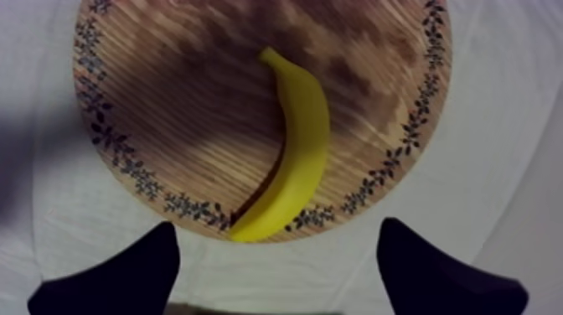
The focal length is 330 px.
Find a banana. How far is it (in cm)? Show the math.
Location: (297, 152)
Edges: (267, 238), (300, 68)
Size in the image = √((300 − 267)² + (238 − 68)²) = 173 px
Actual size ≈ 12.9 cm
Distance = focal length × actual size / size in the image = 330 × 12.9 / 173 = 24.6 cm
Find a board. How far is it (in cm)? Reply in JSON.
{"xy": [167, 109], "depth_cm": 22.3}
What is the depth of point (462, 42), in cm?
25.8
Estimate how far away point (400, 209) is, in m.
0.317
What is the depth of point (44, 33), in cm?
17.6
